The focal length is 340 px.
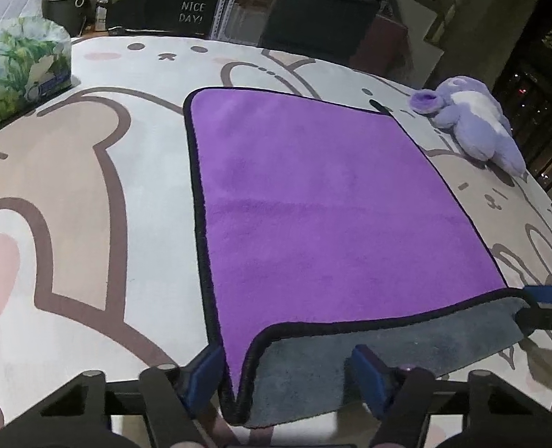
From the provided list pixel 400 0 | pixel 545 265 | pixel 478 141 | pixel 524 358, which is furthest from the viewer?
pixel 400 0

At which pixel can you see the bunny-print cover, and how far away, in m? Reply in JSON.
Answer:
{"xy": [59, 222], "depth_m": 0.194}

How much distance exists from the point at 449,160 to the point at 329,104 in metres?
0.192

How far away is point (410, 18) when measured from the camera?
186.0 centimetres

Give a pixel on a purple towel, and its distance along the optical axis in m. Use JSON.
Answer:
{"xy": [334, 212], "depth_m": 0.269}

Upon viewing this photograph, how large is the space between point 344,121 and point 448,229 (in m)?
0.174

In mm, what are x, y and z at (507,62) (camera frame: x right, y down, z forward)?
(2010, -1532, 2292)

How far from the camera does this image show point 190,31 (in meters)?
1.758

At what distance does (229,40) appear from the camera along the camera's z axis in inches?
71.55

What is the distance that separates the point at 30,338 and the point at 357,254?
0.727 ft

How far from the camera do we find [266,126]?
1.068 feet

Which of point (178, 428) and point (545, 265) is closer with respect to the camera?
point (178, 428)

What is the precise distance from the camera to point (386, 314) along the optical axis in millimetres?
217

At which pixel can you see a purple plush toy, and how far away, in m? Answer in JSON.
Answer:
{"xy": [472, 130], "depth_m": 0.456}

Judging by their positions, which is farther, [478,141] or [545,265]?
[478,141]

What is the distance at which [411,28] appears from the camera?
1926mm

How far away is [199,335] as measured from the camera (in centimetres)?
17.5

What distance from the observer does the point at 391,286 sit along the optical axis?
23.7 centimetres

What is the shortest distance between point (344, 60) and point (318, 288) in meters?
1.228

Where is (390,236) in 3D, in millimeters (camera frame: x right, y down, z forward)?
(95, 9, 274)
